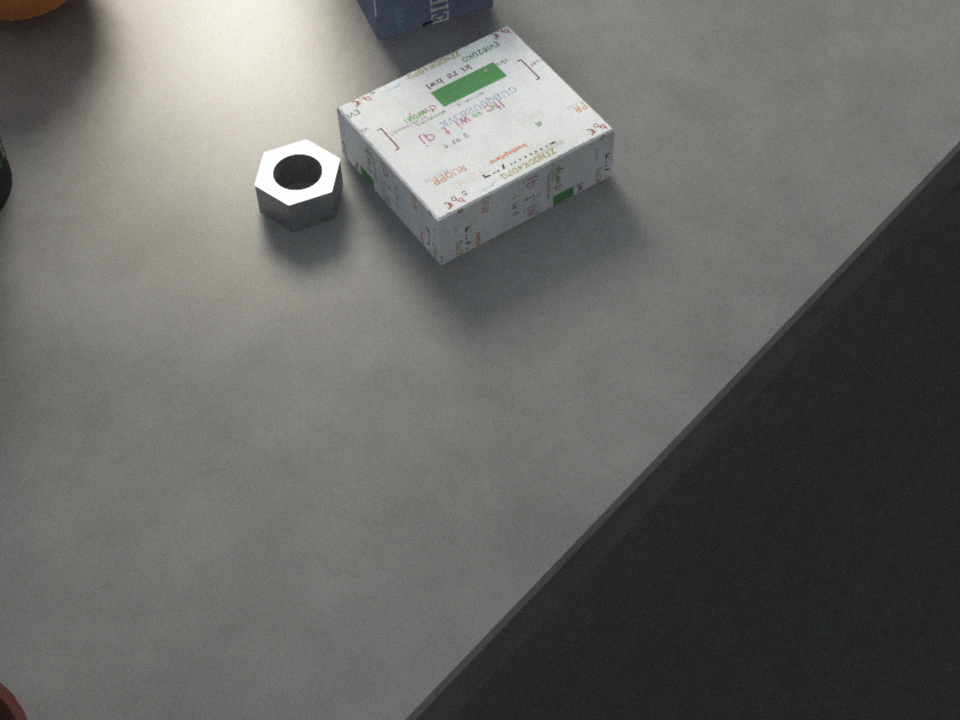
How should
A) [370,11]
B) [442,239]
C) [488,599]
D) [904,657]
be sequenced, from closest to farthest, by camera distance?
[488,599], [442,239], [370,11], [904,657]

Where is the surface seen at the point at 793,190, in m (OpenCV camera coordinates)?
(0.131, -0.071, 0.767)

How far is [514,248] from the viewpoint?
2.467ft

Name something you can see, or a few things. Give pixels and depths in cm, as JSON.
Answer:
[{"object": "box", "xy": [475, 143], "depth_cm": 74.9}]

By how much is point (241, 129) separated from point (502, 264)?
13.8cm

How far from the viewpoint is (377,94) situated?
2.520 ft

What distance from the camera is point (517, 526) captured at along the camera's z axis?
0.671 meters

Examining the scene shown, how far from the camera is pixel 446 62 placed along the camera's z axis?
0.779m

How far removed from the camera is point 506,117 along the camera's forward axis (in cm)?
75.8

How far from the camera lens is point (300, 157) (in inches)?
30.15

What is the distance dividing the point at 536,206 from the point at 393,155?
0.063 m

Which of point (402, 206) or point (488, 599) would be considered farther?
point (402, 206)

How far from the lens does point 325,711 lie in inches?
24.71

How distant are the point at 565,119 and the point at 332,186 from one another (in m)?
0.100

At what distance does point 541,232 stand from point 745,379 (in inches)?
4.20

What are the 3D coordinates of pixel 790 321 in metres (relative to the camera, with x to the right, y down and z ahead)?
(0.123, -0.015, 0.726)

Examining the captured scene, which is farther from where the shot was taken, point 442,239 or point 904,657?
point 904,657

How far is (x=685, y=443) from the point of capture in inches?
27.53
